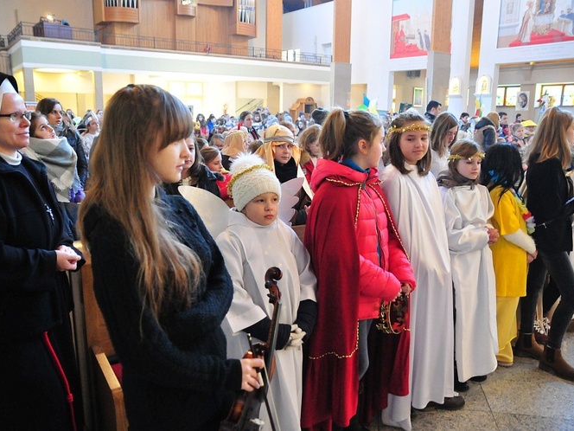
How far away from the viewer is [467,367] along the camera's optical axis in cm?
284

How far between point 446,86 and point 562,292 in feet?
49.9

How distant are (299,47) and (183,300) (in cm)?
3031

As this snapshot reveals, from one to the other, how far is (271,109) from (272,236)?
24170 mm

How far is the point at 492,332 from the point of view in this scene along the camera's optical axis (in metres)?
2.88

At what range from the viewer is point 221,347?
1.31m

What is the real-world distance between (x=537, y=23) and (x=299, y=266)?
20483 mm

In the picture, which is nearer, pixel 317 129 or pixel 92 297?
pixel 92 297

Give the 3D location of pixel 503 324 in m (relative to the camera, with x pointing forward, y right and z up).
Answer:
(3.17, 1.48, -0.74)

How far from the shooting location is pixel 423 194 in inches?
98.5

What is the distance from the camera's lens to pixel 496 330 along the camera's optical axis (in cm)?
297

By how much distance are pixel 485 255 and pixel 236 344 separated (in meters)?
1.76

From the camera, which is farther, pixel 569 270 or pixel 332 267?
pixel 569 270

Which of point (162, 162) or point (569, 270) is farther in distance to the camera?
point (569, 270)

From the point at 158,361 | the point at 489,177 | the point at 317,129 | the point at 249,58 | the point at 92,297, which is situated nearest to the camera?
the point at 158,361

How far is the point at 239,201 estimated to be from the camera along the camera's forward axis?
1.98 m

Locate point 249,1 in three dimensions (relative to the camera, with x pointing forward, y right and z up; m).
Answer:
(24.62, -1.99, 11.33)

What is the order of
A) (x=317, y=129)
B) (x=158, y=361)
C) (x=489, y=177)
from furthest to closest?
(x=317, y=129) → (x=489, y=177) → (x=158, y=361)

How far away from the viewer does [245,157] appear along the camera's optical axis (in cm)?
212

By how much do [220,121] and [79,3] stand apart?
1307 cm

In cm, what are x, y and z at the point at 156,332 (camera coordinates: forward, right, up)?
(108, -30, -27)

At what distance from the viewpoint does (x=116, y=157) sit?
1104mm

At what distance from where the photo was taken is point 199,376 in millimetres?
1140
